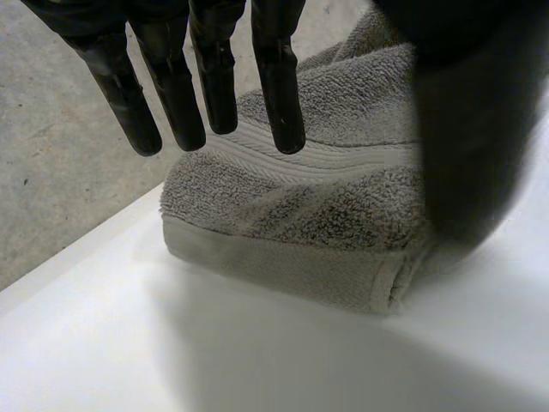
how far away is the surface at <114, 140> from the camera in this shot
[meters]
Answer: roughly 0.488 m
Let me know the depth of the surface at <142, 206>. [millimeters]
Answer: roughly 464 mm
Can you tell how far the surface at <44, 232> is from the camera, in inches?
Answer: roughly 17.7 in
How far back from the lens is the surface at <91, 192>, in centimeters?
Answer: roughly 47.7 cm
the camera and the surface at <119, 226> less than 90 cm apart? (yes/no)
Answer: yes
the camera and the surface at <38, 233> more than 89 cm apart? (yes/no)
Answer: no
